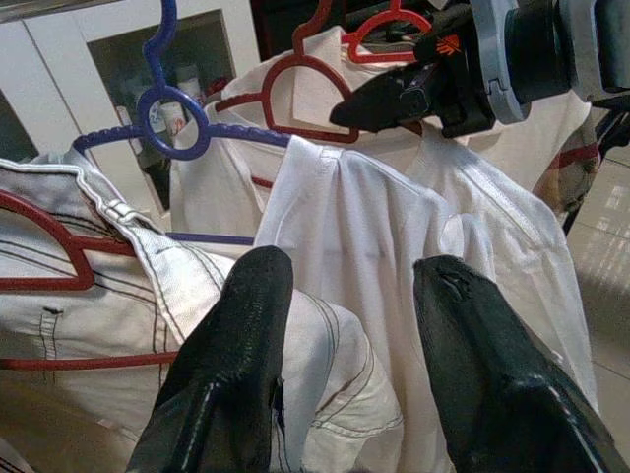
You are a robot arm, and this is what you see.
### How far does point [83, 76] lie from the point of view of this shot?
0.583 metres

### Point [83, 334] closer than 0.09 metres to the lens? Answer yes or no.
no

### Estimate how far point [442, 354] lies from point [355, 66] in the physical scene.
0.317 metres

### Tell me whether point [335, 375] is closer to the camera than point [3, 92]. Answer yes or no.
yes

